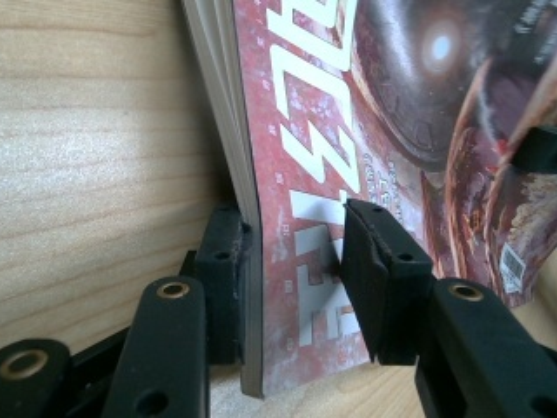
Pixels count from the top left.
distant one of the spot at (195,148), the spot at (14,168)	the spot at (195,148)
the spot at (477,192) distance from viewpoint	199 millimetres
the spot at (4,145) depth from viewpoint	78 millimetres
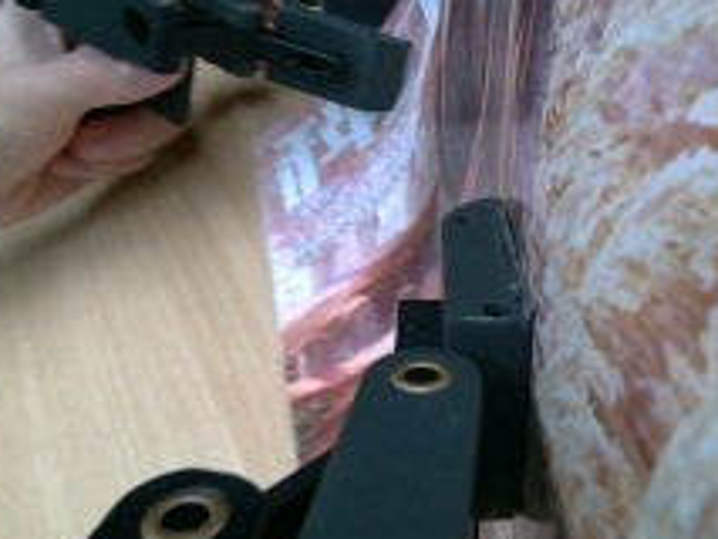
distant one of the spot at (197,42), the spot at (143,291)	the spot at (143,291)
the spot at (267,62) distance from viewpoint	219 millimetres
the spot at (345,230) depth from viewpoint	228 millimetres
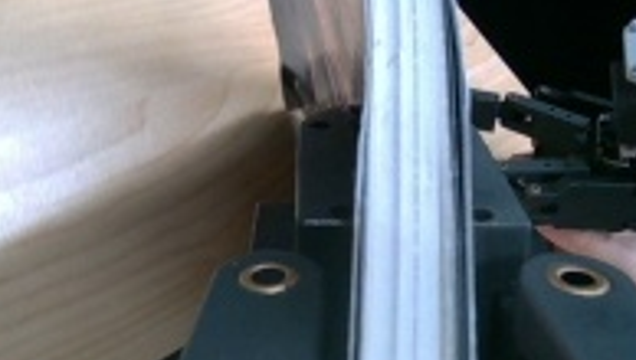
distant one of the spot at (181,73), the spot at (608,325)	the spot at (181,73)
the spot at (532,342) distance from viewpoint	70 millimetres
the spot at (77,122) depth from viewpoint	264 millimetres
